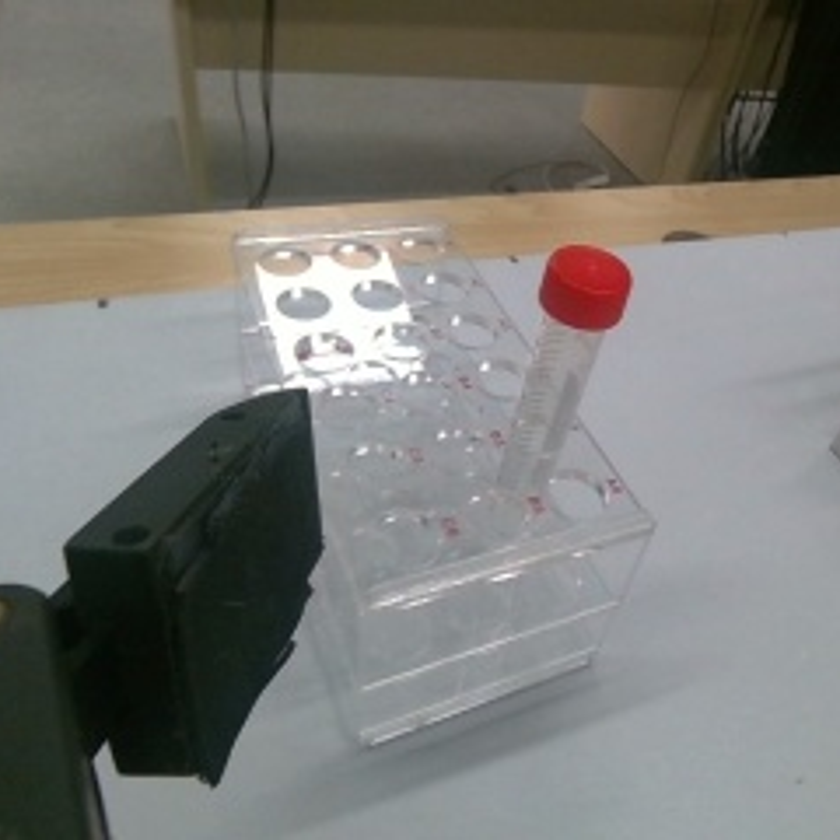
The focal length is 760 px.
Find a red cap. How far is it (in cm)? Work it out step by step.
Location: (589, 281)
Edges: (543, 277), (625, 298)
Size in the image = √((625 - 543)² + (298 - 277)²) = 85 px
Real size ≈ 1.9 cm
Distance = focal length × real size / size in the image = 760 × 1.9 / 85 = 17.0 cm
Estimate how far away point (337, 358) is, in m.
0.226
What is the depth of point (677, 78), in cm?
167.9
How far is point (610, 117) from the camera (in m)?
2.203
